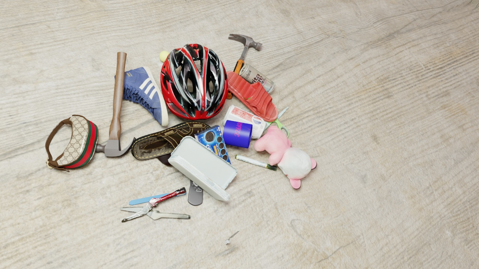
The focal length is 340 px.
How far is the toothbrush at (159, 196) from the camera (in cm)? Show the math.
Opposite edges: (128, 204), (186, 192)
Actual size across the line of sight ≈ 17.2 cm
Apparent size = √((186 − 128)² + (204 − 192)²) = 59 px
Distance from the camera = focal length × actual size / apparent size = 340 × 17.2 / 59 = 99.1 cm
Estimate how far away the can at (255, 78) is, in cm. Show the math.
Opposite edges: (241, 68), (273, 90)
Actual size across the line of sight ≈ 14.5 cm
Apparent size = √((273 − 241)² + (90 − 68)²) = 39 px
Distance from the camera = focal length × actual size / apparent size = 340 × 14.5 / 39 = 126.4 cm
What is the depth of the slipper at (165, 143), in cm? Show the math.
Opposite edges: (132, 154), (210, 127)
Actual size across the line of sight ≈ 25.2 cm
Apparent size = √((210 − 132)² + (154 − 127)²) = 83 px
Distance from the camera = focal length × actual size / apparent size = 340 × 25.2 / 83 = 103.2 cm
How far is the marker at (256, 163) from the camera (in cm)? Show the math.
Opposite edges: (235, 156), (276, 169)
Actual size across the line of sight ≈ 14.7 cm
Apparent size = √((276 − 235)² + (169 − 156)²) = 43 px
Distance from the camera = focal length × actual size / apparent size = 340 × 14.7 / 43 = 116.2 cm
